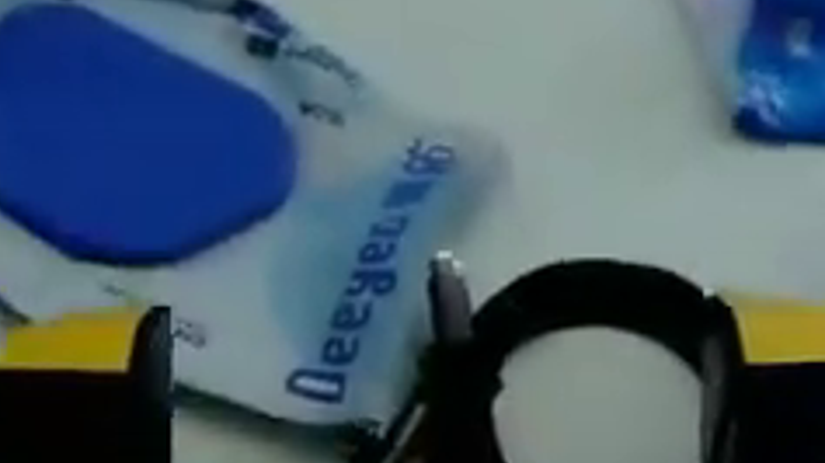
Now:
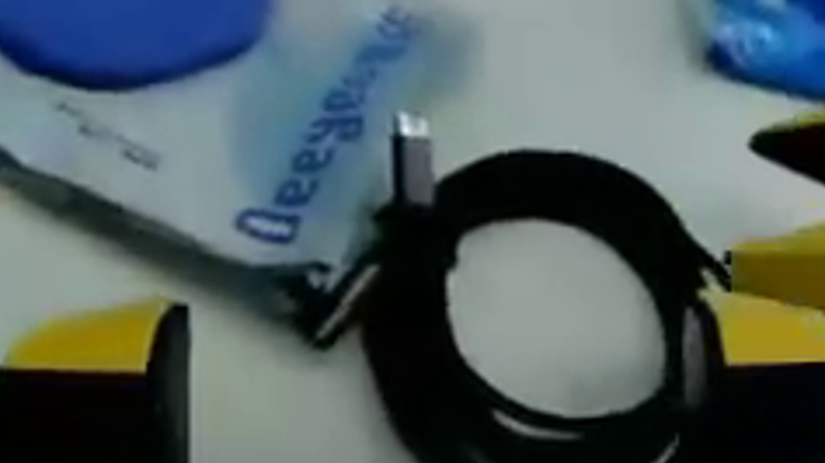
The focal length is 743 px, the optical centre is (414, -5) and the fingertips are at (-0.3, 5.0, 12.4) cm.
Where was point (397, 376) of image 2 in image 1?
out of view
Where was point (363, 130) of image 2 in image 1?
[398, 282]
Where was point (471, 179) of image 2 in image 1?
[509, 301]
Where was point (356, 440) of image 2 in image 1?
out of view
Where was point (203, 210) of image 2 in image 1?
[255, 378]
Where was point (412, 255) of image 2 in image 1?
[457, 387]
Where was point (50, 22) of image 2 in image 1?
[85, 206]
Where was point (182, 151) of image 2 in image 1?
[228, 322]
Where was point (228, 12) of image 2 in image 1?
[254, 171]
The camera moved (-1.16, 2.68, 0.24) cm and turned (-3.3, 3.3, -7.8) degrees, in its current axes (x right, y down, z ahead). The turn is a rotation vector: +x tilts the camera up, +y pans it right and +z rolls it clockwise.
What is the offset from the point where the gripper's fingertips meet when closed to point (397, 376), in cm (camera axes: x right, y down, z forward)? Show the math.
In image 1: out of view, so can't triangulate
Depth by eye ≈ 15.3 cm
Right of the camera ≈ -0.4 cm
Down from the camera ≈ 8.6 cm
From the fingertips = (right, down, depth) - fingertips = (-0.4, 8.6, 15.3) - (-0.3, 5.0, 12.4) = (-0.1, 3.6, 2.9) cm
Between the fingers? no
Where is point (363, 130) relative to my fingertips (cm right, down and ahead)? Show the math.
In image 1: (398, 282)
Lens distortion: too large to triangulate
Depth by eye ≈ 17.2 cm
Right of the camera = (x - centre x) × depth / focal length = (363 - 414) × 17.2 / 743 = -1.2 cm
Down from the camera = (y - centre y) × depth / focal length = (130 - (-5)) × 17.2 / 743 = 3.1 cm
From the fingertips = (right, down, depth) - fingertips = (-1.2, 3.1, 17.2) - (-0.3, 5.0, 12.4) = (-0.9, -1.9, 4.8) cm
Between the fingers? no
